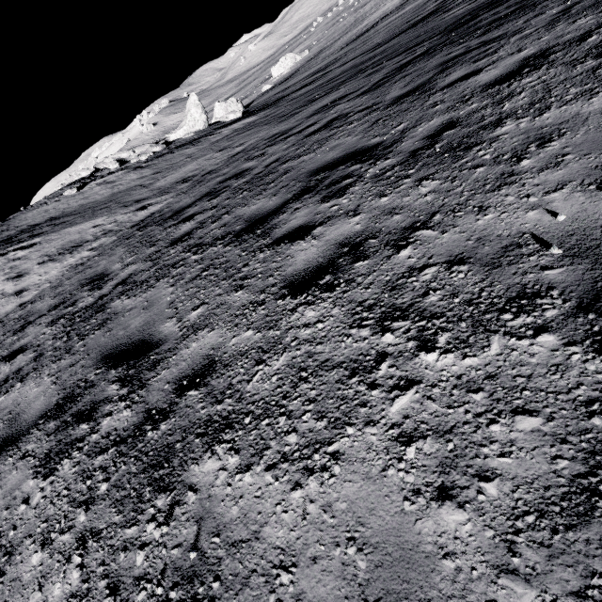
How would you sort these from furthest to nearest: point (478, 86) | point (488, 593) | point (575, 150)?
1. point (478, 86)
2. point (575, 150)
3. point (488, 593)

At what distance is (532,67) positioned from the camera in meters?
3.94

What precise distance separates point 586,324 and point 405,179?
2.42 metres

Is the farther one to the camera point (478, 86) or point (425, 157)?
point (478, 86)

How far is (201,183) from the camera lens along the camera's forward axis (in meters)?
9.15

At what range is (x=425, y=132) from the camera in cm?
406

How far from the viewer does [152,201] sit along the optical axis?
987cm

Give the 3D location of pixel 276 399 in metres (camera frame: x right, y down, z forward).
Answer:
(-0.17, 0.67, 2.05)

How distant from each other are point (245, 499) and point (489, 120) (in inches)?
172

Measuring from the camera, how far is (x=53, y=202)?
57.8ft

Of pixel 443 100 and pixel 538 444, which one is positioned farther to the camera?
pixel 443 100

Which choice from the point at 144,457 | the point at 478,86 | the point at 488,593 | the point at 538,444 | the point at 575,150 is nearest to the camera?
the point at 488,593

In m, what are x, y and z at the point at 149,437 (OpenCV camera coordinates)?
(-1.19, 1.08, 2.37)

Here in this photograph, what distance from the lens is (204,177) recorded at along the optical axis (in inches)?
386

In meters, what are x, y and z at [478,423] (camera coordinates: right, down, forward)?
(0.83, 0.57, 1.40)

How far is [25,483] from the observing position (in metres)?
2.70

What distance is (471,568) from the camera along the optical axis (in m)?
1.10

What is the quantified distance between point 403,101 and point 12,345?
887 cm

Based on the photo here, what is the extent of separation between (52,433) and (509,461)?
393cm

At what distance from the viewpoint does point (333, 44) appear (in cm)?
5062

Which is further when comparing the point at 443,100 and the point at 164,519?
the point at 443,100

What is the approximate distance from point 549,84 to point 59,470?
6.30 meters

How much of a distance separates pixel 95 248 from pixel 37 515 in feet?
27.0
